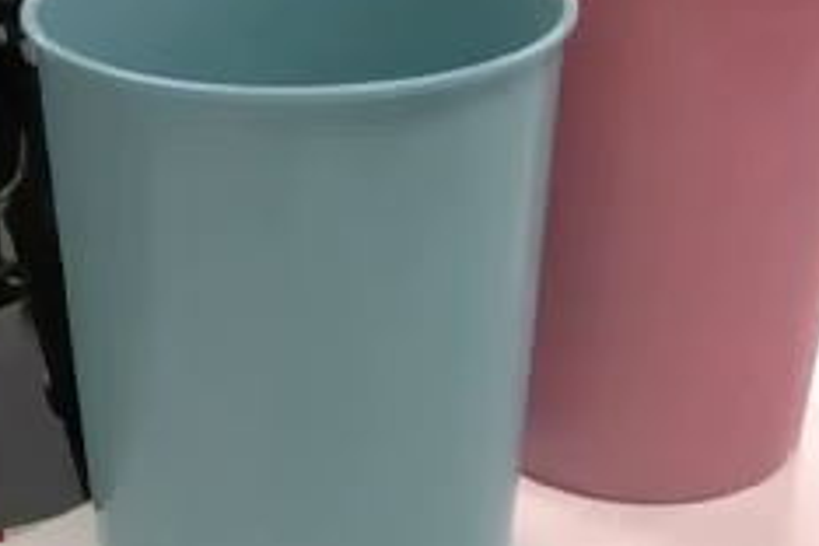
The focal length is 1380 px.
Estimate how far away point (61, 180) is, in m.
0.40
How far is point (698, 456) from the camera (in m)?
0.54
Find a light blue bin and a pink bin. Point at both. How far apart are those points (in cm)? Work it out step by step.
Light blue bin: at (302, 243), depth ≈ 36.2 cm
Pink bin: at (722, 64), depth ≈ 45.2 cm
Gap in the image plane ≈ 15.3 cm
Depth gap = 45.2 - 36.2 = 9.0 cm
Straight-line distance = √(gap in the image plane² + depth gap²) = √(15.3² + 9.0²) = 17.8 cm
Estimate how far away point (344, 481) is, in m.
0.41
